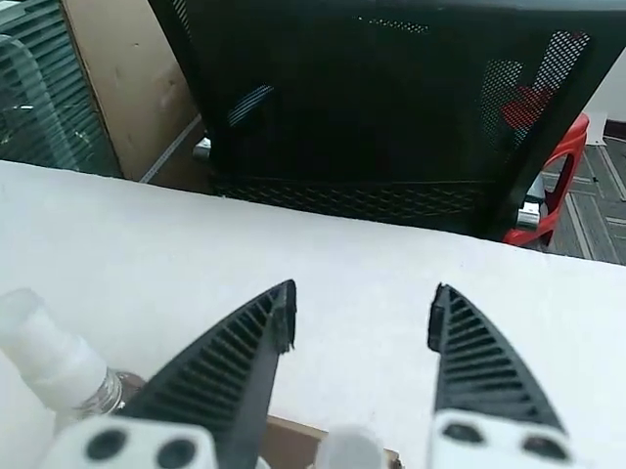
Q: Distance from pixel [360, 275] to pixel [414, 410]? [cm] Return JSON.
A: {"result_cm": 12.0}
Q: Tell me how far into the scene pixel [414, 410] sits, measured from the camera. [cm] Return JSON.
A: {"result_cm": 29.3}
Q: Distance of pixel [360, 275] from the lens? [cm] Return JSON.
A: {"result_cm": 37.6}
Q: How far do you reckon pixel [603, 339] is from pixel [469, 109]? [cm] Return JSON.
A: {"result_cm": 27.6}
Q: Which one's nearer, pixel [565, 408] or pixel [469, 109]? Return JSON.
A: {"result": "pixel [565, 408]"}
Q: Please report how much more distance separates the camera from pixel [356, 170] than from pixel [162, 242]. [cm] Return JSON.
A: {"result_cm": 22.6}
